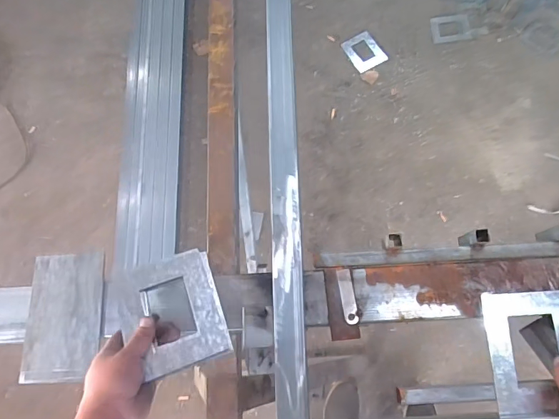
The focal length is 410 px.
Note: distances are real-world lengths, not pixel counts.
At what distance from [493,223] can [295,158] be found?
1.146m

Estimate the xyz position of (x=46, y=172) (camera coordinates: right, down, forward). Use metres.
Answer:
(-0.903, -0.144, 1.738)

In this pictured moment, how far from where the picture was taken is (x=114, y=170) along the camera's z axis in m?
1.666

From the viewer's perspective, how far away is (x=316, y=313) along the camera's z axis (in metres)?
0.579

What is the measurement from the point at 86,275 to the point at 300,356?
338 mm

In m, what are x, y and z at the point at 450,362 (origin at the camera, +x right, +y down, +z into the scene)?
(0.563, 0.504, 1.307)

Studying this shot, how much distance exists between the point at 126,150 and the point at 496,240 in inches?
57.30

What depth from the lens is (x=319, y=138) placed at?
1.644 meters

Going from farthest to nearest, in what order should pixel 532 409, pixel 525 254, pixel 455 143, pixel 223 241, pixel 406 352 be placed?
pixel 455 143 → pixel 406 352 → pixel 223 241 → pixel 525 254 → pixel 532 409

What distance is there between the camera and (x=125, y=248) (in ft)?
5.034

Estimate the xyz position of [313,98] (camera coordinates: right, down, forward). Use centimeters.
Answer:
(13.9, -44.6, 166.2)

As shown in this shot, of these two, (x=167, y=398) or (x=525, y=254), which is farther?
(x=167, y=398)

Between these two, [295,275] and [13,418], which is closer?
[295,275]

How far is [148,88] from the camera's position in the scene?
5.714 feet

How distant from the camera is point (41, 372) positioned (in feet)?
1.958

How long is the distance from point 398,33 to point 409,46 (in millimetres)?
72

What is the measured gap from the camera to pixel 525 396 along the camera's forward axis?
0.505m

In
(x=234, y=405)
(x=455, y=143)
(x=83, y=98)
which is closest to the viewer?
(x=234, y=405)

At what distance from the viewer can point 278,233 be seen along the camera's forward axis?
1.878 ft

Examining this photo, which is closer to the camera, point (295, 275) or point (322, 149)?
point (295, 275)

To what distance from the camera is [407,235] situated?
4.789 feet

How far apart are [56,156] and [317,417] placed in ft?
4.590

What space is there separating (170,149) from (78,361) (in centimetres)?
113.8
